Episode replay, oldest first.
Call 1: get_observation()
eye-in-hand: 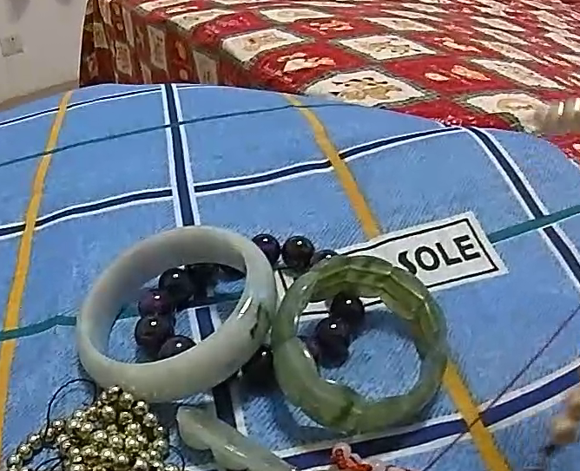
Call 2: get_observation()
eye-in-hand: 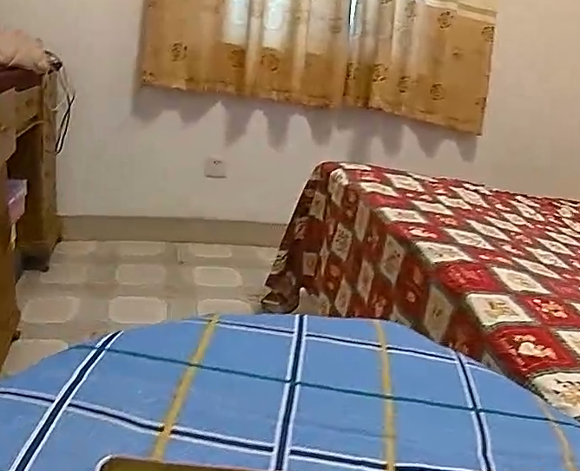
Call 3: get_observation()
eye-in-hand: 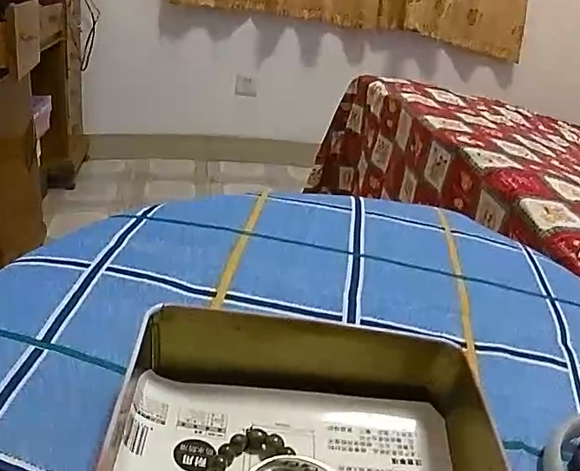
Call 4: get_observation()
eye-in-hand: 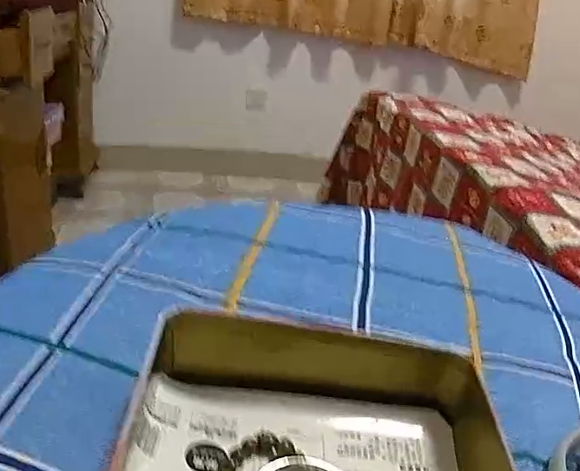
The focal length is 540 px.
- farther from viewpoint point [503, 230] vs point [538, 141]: point [538, 141]
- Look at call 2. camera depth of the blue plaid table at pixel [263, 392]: 39 centimeters
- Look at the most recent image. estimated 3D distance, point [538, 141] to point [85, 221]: 144 centimeters
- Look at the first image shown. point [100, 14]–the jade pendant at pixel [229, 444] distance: 125 centimeters
